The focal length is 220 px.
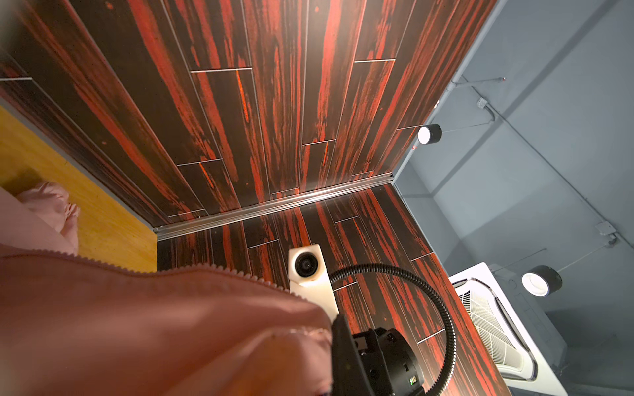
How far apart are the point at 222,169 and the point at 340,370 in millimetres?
653

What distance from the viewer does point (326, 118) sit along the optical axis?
2.014 feet

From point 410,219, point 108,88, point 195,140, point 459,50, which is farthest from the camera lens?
point 410,219

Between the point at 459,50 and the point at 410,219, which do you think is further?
the point at 410,219

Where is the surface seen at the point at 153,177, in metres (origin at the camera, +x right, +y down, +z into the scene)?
(-0.453, -0.059, 0.576)

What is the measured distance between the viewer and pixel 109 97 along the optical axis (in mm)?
400

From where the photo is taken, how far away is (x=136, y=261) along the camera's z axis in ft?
1.892

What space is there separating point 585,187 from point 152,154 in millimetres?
2943

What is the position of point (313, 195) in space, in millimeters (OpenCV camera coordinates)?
(-55, -23, 916)

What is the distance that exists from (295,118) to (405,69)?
30.6cm

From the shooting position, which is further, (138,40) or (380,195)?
(380,195)

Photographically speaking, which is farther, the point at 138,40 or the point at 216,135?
the point at 216,135

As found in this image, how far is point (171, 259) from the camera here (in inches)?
29.11

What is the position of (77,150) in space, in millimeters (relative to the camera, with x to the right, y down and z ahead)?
(-517, -99, 459)

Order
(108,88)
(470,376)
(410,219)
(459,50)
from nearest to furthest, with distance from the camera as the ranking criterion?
(108,88)
(459,50)
(470,376)
(410,219)

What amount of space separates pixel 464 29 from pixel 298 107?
43.4cm

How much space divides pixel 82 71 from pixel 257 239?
22.66 inches

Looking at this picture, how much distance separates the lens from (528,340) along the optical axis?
171.1 cm

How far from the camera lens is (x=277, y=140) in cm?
61.5

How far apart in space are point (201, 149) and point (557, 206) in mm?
2906

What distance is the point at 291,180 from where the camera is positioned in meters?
0.798

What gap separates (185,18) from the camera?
348 millimetres

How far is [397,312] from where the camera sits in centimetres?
75.2
